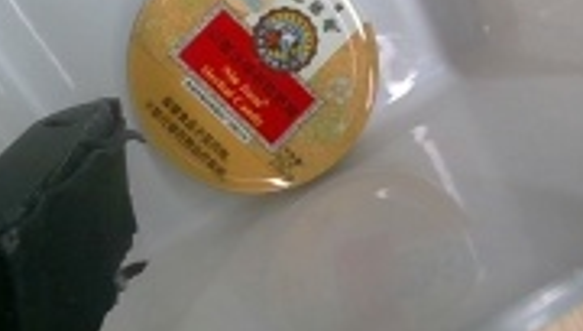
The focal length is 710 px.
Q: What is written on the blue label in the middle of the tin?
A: The label is red, not blue; it says Herbal Candy.
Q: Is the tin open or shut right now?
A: Shut
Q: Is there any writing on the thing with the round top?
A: Yes, there is.
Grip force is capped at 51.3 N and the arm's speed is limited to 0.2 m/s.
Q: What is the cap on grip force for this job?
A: 51.3 N
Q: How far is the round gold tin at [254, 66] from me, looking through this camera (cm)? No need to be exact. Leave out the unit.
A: 19
